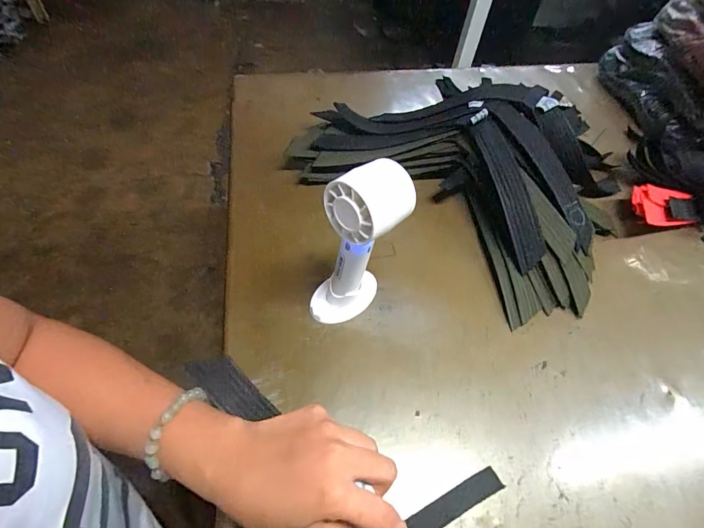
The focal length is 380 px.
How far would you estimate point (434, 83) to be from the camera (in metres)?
0.624

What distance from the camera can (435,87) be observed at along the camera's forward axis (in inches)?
24.86

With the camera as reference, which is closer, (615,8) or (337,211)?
(337,211)

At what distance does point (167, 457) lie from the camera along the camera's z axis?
26.4 cm

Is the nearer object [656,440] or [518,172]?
[656,440]

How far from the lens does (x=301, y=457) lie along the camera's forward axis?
250 mm

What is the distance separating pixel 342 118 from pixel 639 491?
47.6cm

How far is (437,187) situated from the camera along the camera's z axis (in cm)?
45.4

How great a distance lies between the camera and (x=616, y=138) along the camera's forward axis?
0.555m

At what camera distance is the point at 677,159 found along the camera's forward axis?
1.619 ft

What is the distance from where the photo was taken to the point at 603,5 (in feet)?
4.289

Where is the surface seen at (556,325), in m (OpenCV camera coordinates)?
(0.205, 0.060, 0.377)

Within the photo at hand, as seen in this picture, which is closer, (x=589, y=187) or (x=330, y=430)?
(x=330, y=430)

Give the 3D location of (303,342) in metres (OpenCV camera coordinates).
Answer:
(-0.044, 0.071, 0.353)

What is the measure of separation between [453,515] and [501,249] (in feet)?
0.841

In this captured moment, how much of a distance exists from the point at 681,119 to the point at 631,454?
0.455 m

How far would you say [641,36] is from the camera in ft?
1.926

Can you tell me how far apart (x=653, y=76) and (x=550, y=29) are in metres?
1.079

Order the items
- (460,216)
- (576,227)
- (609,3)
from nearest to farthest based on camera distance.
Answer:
(576,227) < (460,216) < (609,3)

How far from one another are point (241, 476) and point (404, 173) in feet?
0.748

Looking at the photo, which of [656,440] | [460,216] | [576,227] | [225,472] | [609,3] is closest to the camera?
[225,472]

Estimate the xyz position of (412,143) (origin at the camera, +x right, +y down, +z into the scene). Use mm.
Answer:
(75, -150, 450)

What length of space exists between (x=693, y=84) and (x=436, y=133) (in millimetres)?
378
